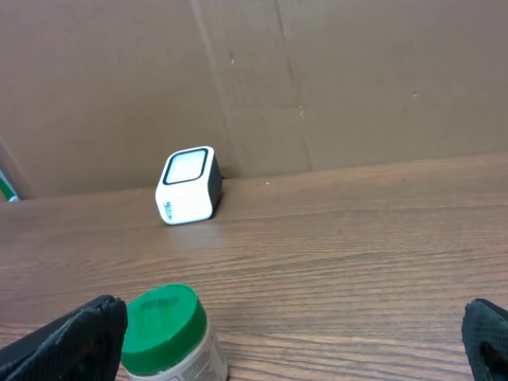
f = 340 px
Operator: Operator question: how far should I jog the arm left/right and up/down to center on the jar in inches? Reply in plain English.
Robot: To line the gripper up with the jar, it should move 3.5 inches left and 5.1 inches down.
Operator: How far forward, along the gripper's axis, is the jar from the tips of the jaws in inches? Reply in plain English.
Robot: Along the tool axis, the jar sits beyond the tool tip by 3.7 inches.
